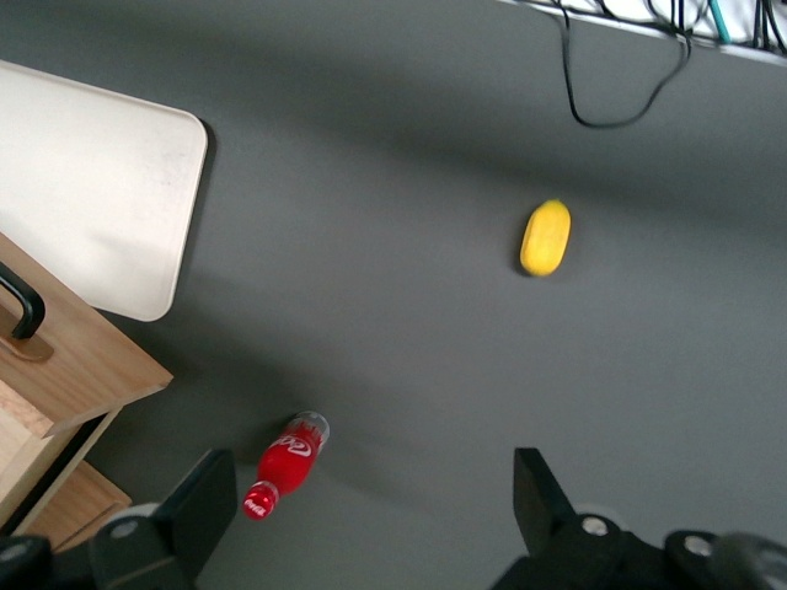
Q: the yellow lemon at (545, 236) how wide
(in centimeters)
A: Around 5.0 centimeters.
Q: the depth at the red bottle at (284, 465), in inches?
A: Around 19.3 inches.
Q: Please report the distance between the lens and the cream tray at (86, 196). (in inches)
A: Around 23.7 inches.
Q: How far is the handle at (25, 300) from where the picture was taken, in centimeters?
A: Around 34.2 centimeters.
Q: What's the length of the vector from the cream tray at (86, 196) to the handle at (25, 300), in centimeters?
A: Around 31.9 centimeters.
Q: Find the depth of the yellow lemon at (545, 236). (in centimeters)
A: Around 53.9 centimeters.
